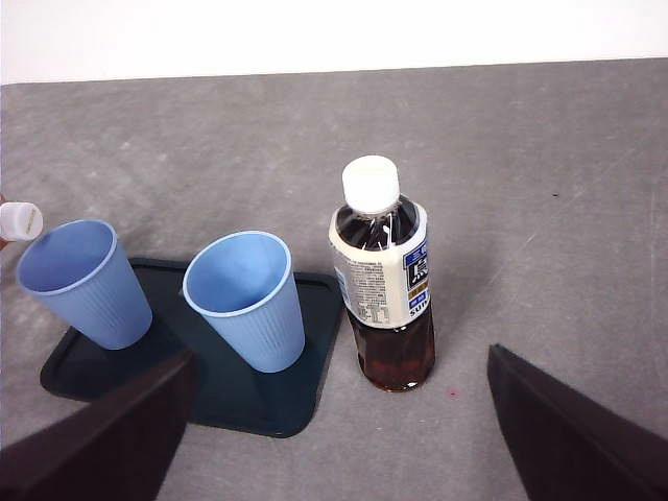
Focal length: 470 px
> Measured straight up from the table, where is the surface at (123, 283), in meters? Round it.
0.07 metres
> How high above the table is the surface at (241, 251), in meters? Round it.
0.09 metres
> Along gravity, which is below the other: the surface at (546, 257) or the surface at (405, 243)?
the surface at (546, 257)
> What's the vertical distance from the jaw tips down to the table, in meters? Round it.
0.26 metres
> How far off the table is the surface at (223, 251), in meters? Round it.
0.10 metres
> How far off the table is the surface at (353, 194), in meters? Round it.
0.20 metres
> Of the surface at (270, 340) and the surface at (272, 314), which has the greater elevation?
the surface at (272, 314)
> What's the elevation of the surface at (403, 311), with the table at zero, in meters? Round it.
0.11 metres
